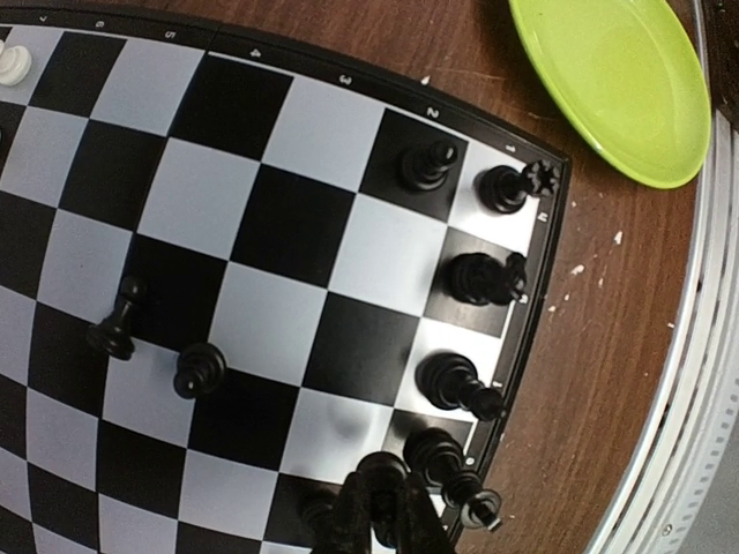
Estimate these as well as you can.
estimated depth of the surface at (223, 534)	11.3 cm
closer: the surface at (619, 282) or the surface at (411, 281)	The surface at (411, 281)
range the surface at (473, 433) to the surface at (411, 281)	6.1 cm
depth to the surface at (124, 495)	10.4 cm
viewer distance to the surface at (281, 513)	11.7 cm
range to the surface at (473, 433)	13.2 cm
viewer distance to the surface at (349, 272)	11.9 cm
